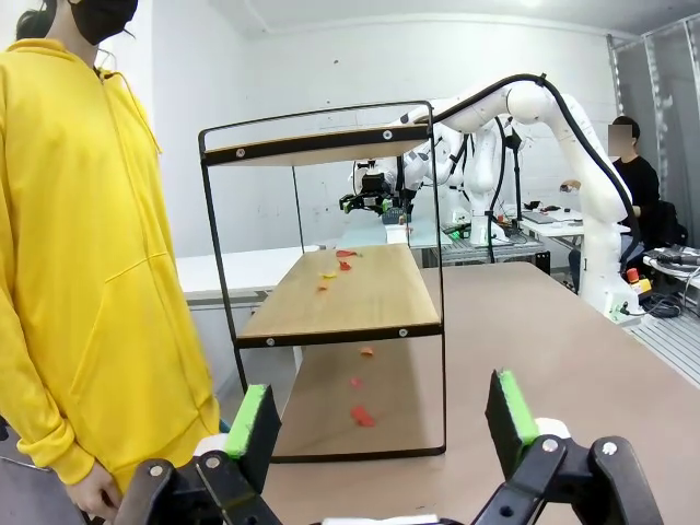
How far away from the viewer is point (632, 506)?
6.6 centimetres

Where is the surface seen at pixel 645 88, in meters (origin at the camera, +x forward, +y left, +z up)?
(2.703, -2.780, 1.698)

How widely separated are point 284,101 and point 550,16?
2.843 m

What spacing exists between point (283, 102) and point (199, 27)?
4.272 feet

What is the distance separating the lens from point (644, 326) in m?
0.864

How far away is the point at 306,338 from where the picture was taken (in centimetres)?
36.9

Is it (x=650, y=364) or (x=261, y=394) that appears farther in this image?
(x=650, y=364)

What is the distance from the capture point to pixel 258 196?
3642 millimetres

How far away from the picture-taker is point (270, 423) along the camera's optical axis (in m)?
0.142

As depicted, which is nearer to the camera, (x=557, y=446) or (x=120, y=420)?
(x=557, y=446)

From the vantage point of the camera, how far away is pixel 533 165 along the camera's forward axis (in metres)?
3.545

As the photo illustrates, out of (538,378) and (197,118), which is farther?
(197,118)

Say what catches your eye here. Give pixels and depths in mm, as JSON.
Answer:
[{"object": "shelf", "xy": [361, 301], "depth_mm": 443}]

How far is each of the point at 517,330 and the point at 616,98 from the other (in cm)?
408.2

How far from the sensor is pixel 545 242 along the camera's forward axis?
2080 mm

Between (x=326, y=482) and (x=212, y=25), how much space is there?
3.110 metres

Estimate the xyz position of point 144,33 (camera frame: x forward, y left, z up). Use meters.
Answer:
(1.566, 1.041, 1.190)

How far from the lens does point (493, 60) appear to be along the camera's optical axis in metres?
3.332
